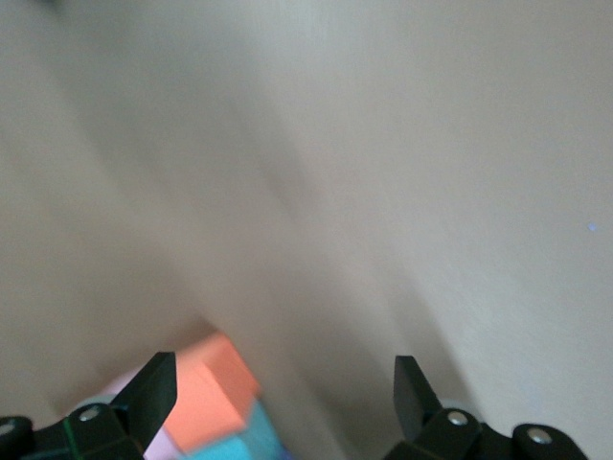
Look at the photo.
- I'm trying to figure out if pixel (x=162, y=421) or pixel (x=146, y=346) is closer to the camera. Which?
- Pixel (x=162, y=421)
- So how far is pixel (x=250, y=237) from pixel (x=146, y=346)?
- 150mm
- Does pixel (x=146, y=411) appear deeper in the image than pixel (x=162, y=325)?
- No
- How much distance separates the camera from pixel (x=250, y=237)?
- 330mm
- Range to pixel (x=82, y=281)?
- 348mm
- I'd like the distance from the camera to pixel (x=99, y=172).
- 330mm
